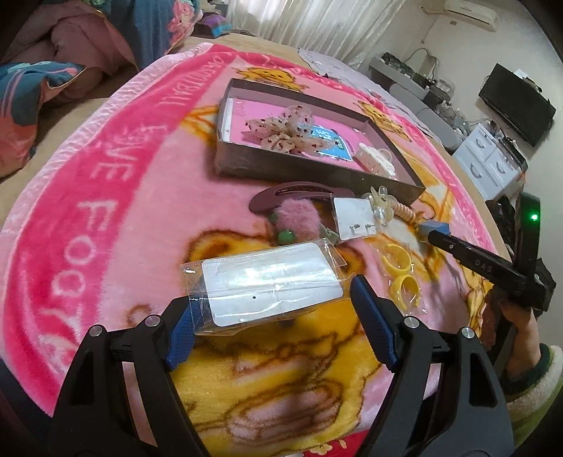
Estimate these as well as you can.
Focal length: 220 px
Please report the distance between the lens and the white card at (271, 285). Give it in millimeters.

101

From the viewpoint of this shot, is the bow at (282, 130) under 200 mm away?

no

Is the camera closer to the earring card at (355, 216) than to the pink blanket at (106, 211)?

no

Find which of the grey tray at (310, 172) and the spot at pixel (201, 347) lies farther from the camera.

grey tray at (310, 172)

So how far away from us is the spot at pixel (355, 387) in this picture in millimeters?

127

is the spot at pixel (385, 286) nearer to camera compared to the blue box at (435, 227)

yes

